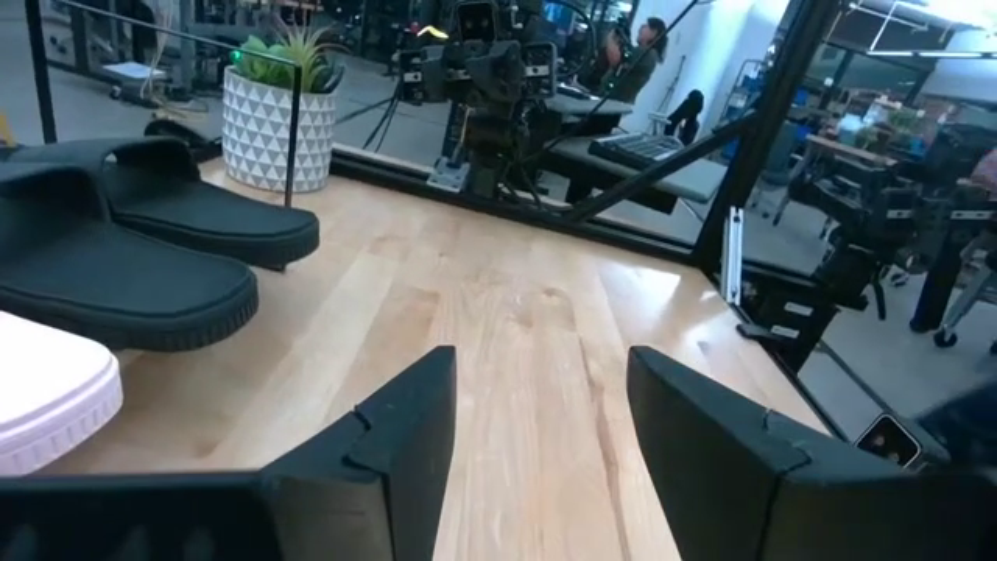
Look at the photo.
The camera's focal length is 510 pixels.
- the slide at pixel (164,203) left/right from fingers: left 256 millimeters
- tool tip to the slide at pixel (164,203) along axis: 263 millimeters
